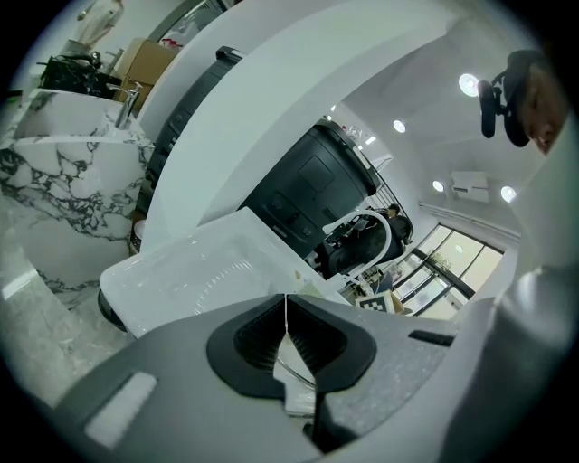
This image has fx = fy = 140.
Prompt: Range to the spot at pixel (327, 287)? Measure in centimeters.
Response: 49.6 centimeters.

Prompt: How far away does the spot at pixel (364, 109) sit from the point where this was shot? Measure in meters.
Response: 3.849 meters.

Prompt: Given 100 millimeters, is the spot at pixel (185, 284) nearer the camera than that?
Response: Nope.

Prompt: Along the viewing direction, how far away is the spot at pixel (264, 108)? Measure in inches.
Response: 9.7 inches.

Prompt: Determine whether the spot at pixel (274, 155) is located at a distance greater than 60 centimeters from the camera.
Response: Nope.

